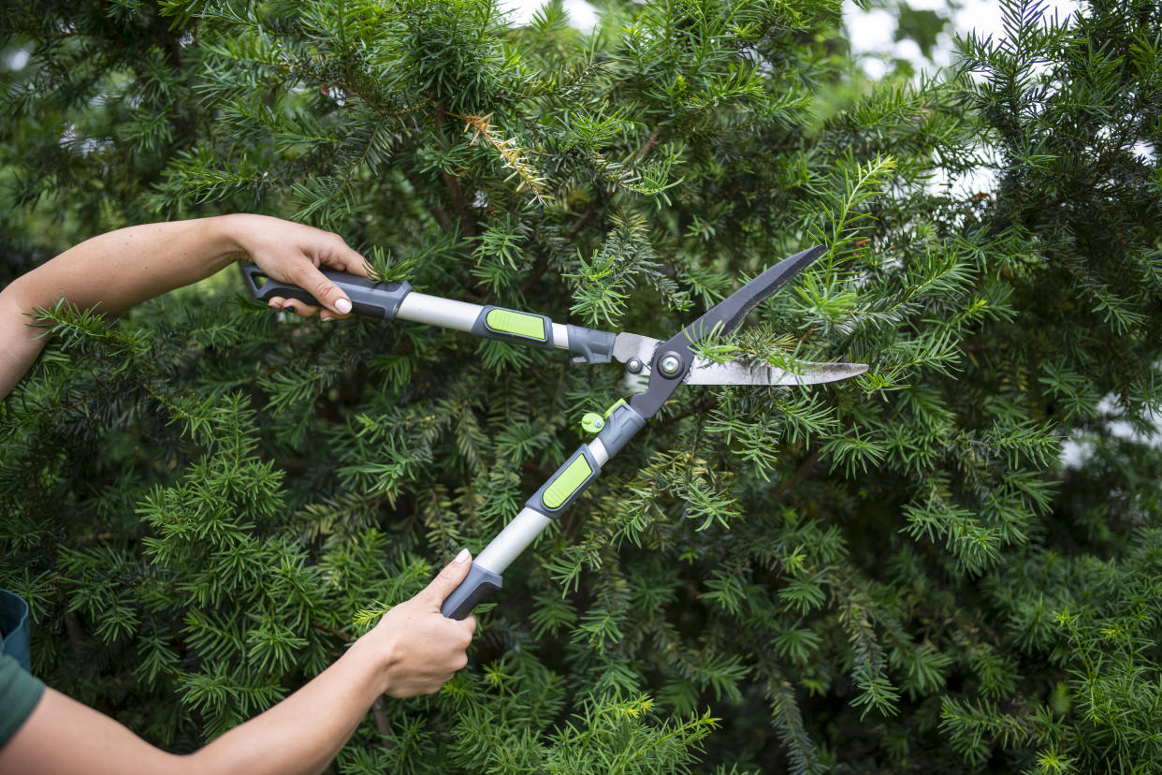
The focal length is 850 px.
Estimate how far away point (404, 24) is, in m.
0.803
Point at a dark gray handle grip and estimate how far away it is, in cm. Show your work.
Location: (345, 283)
Endpoints: (243, 278), (402, 299)
Apparent size = √((402 − 243)² + (299 − 278)²) = 160 px
Real size ≈ 17.0 cm
Depth = focal length × real size / apparent size = 850 × 17.0 / 160 = 90.3 cm
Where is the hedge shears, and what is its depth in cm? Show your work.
Location: (586, 347)
Endpoints: (255, 297), (864, 366)
Apparent size = √((864 − 255)² + (366 − 297)²) = 613 px
Real size ≈ 62.5 cm
Depth = focal length × real size / apparent size = 850 × 62.5 / 613 = 86.7 cm
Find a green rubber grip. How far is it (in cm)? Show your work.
Location: (514, 327)
Endpoints: (476, 320), (552, 333)
Apparent size = √((552 − 476)² + (333 − 320)²) = 77 px
Real size ≈ 7.9 cm
Depth = focal length × real size / apparent size = 850 × 7.9 / 77 = 87.2 cm
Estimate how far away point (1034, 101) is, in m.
0.873
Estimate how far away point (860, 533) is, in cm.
116.1
